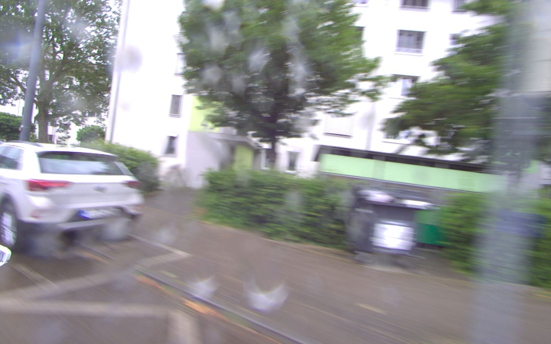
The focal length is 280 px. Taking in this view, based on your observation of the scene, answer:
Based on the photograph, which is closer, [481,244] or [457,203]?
[481,244]

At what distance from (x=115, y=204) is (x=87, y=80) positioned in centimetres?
2838

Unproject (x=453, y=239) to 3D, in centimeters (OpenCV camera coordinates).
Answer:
(417, 137, 668)

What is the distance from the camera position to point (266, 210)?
21.4ft

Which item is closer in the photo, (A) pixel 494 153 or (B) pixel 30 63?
(A) pixel 494 153

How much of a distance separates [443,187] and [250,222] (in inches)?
202

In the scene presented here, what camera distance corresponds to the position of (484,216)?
5512mm

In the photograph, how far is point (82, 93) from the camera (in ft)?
78.8

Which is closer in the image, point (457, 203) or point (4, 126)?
point (457, 203)

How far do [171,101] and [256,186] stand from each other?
14.6m

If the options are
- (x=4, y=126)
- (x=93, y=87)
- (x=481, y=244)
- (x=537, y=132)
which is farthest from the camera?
(x=4, y=126)

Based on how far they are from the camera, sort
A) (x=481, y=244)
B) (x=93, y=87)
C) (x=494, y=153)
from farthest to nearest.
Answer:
(x=93, y=87) → (x=494, y=153) → (x=481, y=244)

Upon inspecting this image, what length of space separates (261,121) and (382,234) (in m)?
5.73

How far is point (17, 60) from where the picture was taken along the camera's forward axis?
17.4 metres

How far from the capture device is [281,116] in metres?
9.01

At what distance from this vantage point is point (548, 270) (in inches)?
204

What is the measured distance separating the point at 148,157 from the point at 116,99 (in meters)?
9.84

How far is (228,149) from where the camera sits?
57.2ft

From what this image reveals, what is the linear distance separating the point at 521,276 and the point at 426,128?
5755 mm

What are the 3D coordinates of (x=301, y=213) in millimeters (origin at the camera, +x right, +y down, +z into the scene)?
(564, 741, 6415)

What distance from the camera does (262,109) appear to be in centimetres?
822

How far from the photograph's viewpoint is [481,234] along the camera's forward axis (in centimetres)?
560

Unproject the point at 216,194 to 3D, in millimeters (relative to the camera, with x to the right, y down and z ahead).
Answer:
(-1625, 390, 7585)
